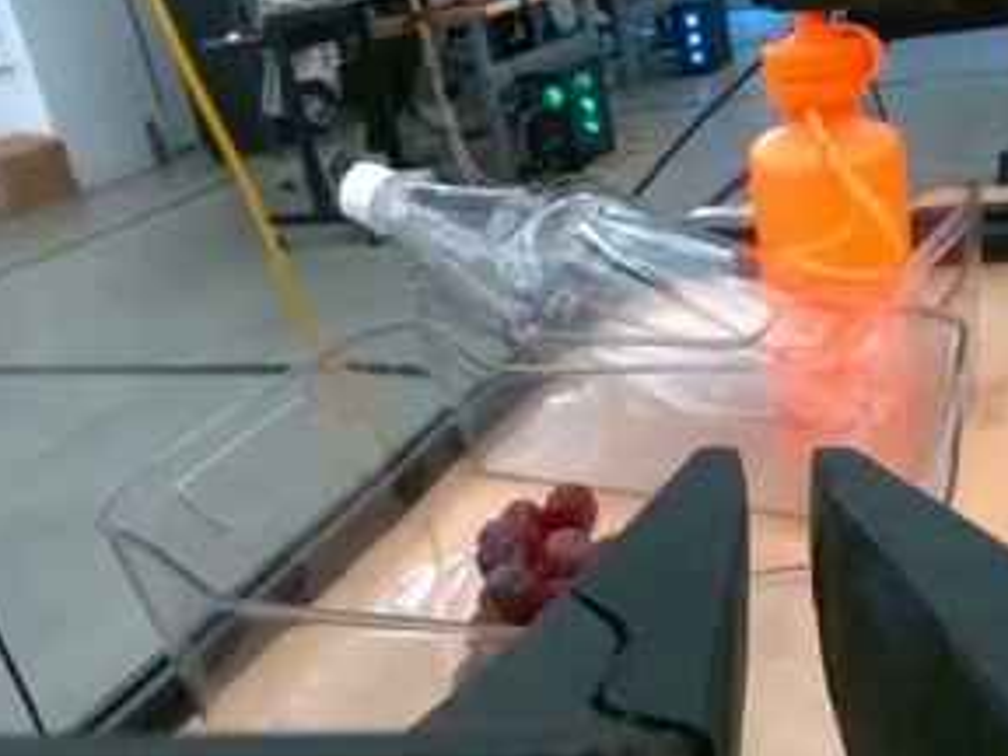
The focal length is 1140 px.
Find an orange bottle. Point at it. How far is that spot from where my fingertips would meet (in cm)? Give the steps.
Where the fingertips would meet: pixel (768, 485), depth ≈ 11.0 cm
Orange bottle: pixel (831, 183), depth ≈ 50.9 cm
Forward = object depth - fingertip depth = 50.9 - 11.0 = 39.9 cm
Right of the fingertips ≈ 6.5 cm
Down from the fingertips ≈ -6.5 cm
Straight-line distance = √(forward² + right² + down²) = √(39.9² + 6.5² + (-6.5)²) = 40.9 cm
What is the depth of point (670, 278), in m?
0.519
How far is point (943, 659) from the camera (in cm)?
6.9
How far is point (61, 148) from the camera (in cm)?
612.4
